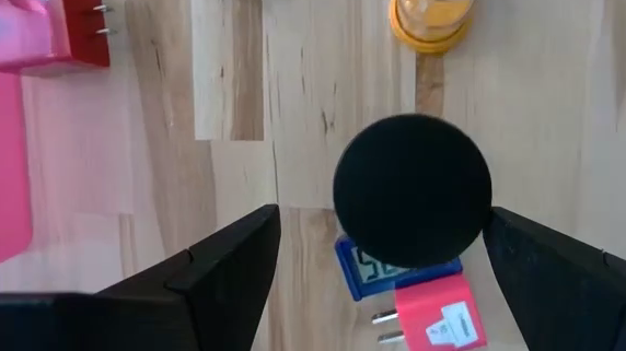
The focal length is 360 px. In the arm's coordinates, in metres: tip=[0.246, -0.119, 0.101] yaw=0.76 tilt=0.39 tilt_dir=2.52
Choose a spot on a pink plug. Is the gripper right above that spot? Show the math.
Pink plug: pixel (436, 316)
Where the gripper would land: (381, 227)
Gap right in the image ≈ 0.027 m
Gap up in the image ≈ -0.053 m
Image right, in the arm's axes = (cos(yaw), sin(yaw)) = (cos(0.76), sin(0.76)) = (0.725, 0.689)
Image up, in the arm's axes = (-sin(yaw), cos(yaw)) = (-0.689, 0.725)
Move = gap right × image right + gap up × image up = 0.027 × (0.725, 0.689) + (-0.053) × (-0.689, 0.725) = (0.056, -0.020) m
New position = tip + move = (0.246, -0.119) + (0.056, -0.020) = (0.302, -0.139) m
Distance to move = √(0.056² + (-0.020)²) = 0.059 m
Lined up (within 0.02 m)? 0.059 ≥ 0.02, so no
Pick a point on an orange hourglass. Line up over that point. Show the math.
Orange hourglass: pixel (436, 6)
Where the gripper would land: (381, 227)
Gap right in the image ≈ 0.023 m
Gap up in the image ≈ 0.082 m
Image right, in the arm's axes = (cos(yaw), sin(yaw)) = (cos(0.76), sin(0.76)) = (0.725, 0.689)
Image up, in the arm's axes = (-sin(yaw), cos(yaw)) = (-0.689, 0.725)
Move = gap right × image right + gap up × image up = 0.023 × (0.725, 0.689) + 0.082 × (-0.689, 0.725) = (-0.040, 0.075) m
New position = tip + move = (0.246, -0.119) + (-0.040, 0.075) = (0.206, -0.044) m
Distance to move = √((-0.040)² + 0.075²) = 0.085 m
Lined up before the move (within 0.02 m)? 0.085 ≥ 0.02, so no
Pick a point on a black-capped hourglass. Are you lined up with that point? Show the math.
Black-capped hourglass: pixel (410, 189)
Where the gripper would land: (381, 227)
Gap right in the image ≈ 0.008 m
Gap up in the image ≈ 0.012 m
Image right, in the arm's axes = (cos(yaw), sin(yaw)) = (cos(0.76), sin(0.76)) = (0.725, 0.689)
Image up, in the arm's axes = (-sin(yaw), cos(yaw)) = (-0.689, 0.725)
Move = gap right × image right + gap up × image up = 0.008 × (0.725, 0.689) + 0.012 × (-0.689, 0.725) = (-0.002, 0.014) m
New position = tip + move = (0.246, -0.119) + (-0.002, 0.014) = (0.244, -0.105) m
Distance to move = √((-0.002)² + 0.014²) = 0.014 m
Lined up (within 0.02 m)? 0.014 < 0.02, so yes
